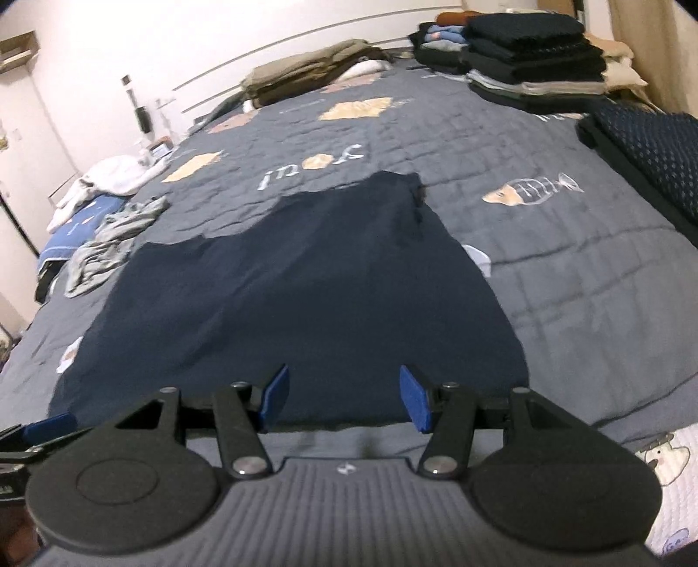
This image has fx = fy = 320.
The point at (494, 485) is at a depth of 4.9 centimeters.
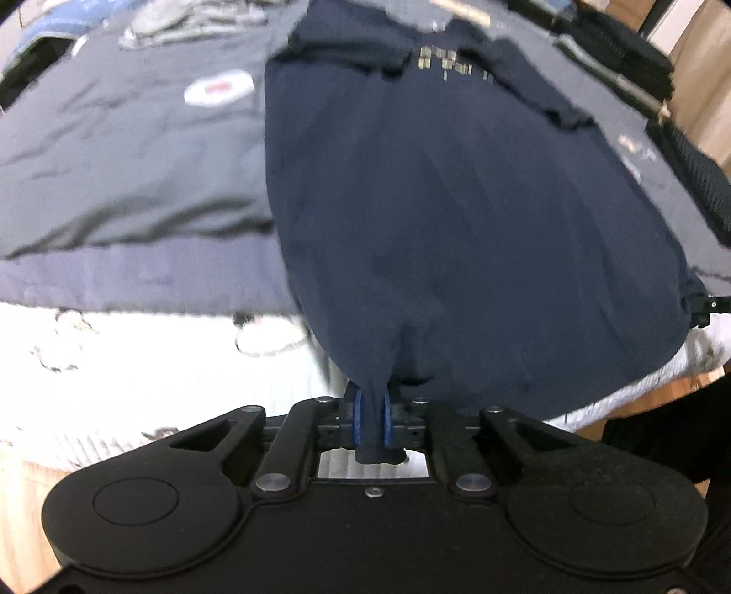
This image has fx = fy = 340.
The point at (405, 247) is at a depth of 20.7 centimeters.
